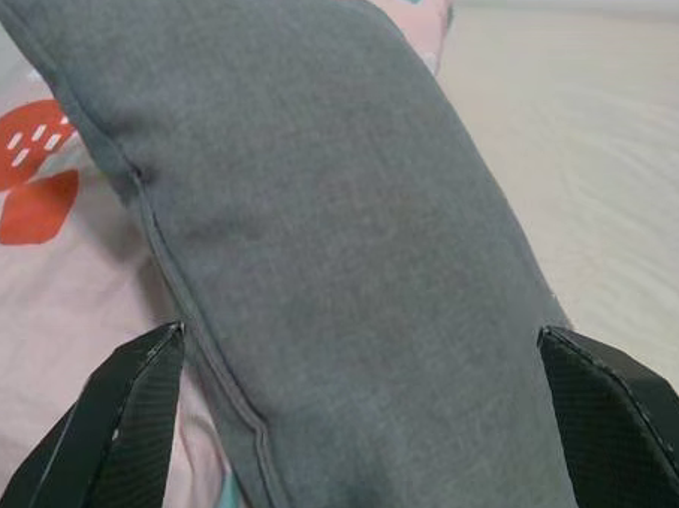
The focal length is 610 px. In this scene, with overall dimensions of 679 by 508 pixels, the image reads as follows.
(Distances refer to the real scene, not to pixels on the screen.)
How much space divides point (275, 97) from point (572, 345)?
0.18m

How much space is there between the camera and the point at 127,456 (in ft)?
0.26

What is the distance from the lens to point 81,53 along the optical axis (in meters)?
0.22

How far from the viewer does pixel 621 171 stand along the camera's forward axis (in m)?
0.67

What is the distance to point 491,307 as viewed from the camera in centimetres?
26.6

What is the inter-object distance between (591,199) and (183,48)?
20.04 inches

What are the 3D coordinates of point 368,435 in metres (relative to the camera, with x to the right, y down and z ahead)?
(0.011, 0.068, 0.226)

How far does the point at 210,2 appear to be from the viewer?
0.829 ft

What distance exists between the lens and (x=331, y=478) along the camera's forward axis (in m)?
0.22

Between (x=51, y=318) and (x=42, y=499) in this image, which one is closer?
(x=42, y=499)

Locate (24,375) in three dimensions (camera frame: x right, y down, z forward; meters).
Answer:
(-0.153, 0.059, 0.289)

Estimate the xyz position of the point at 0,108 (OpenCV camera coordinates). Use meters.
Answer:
(-0.235, -0.101, 0.416)

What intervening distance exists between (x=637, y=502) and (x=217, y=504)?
219mm

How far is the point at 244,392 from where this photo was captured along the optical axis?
230 mm

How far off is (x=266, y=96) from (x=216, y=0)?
0.05 meters

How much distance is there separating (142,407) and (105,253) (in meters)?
0.26

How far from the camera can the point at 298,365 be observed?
227 mm

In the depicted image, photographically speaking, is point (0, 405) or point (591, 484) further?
point (0, 405)

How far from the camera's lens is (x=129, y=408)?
8.1 centimetres

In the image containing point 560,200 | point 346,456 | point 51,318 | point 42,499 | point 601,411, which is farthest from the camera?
point 560,200

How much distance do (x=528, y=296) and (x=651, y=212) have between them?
41.4 cm

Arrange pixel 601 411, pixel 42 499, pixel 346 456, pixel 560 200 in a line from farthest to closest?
1. pixel 560 200
2. pixel 346 456
3. pixel 601 411
4. pixel 42 499

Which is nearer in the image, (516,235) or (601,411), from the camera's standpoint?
(601,411)
